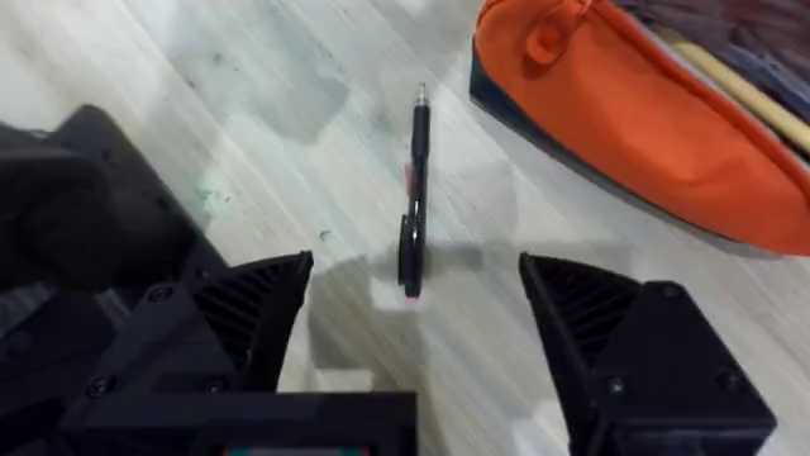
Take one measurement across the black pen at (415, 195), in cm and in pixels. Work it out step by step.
Physical size ≈ 14.6 cm
Endpoints: (408, 298), (424, 83)
Apparent size = √((424 − 408)² + (298 − 83)²) = 216 px
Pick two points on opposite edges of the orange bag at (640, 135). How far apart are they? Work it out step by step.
Physical size ≈ 7.0 cm
Endpoints: (608, 176), (690, 75)
Apparent size = √((690 − 608)² + (176 − 75)²) = 130 px
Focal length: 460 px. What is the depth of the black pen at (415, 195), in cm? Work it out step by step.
Depth = focal length × physical size ÷ apparent size = 460 × 14.6 ÷ 216 = 31.1 cm
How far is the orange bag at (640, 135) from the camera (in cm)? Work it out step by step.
Depth = focal length × physical size ÷ apparent size = 460 × 7.0 ÷ 130 = 24.8 cm
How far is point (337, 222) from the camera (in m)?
0.321
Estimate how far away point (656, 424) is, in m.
0.099
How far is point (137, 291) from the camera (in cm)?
31.5
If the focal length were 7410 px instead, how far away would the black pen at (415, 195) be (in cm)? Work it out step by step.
Depth = focal length × physical size ÷ apparent size = 7410 × 14.6 ÷ 216 = 500.9 cm
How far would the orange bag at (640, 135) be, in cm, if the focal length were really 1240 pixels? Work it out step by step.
Depth = focal length × physical size ÷ apparent size = 1240 × 7.0 ÷ 130 = 66.8 cm
